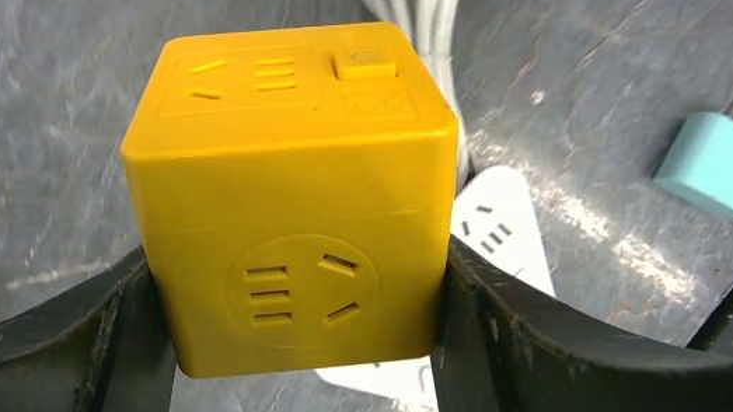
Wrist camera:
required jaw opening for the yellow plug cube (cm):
6
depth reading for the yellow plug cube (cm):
9
